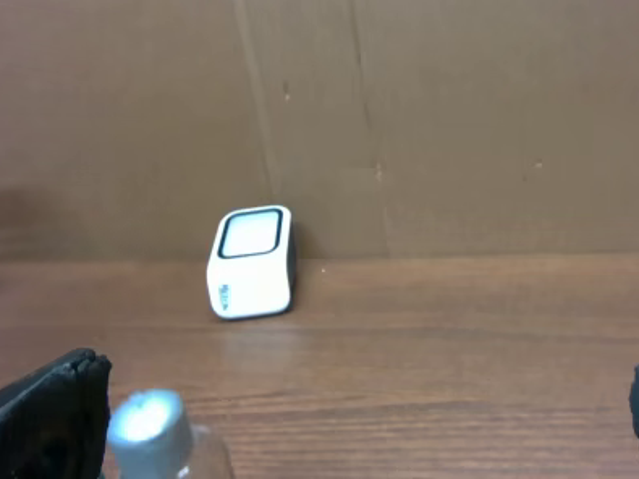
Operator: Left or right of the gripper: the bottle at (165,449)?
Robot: left
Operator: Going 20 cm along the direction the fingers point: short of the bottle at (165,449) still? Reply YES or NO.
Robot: NO
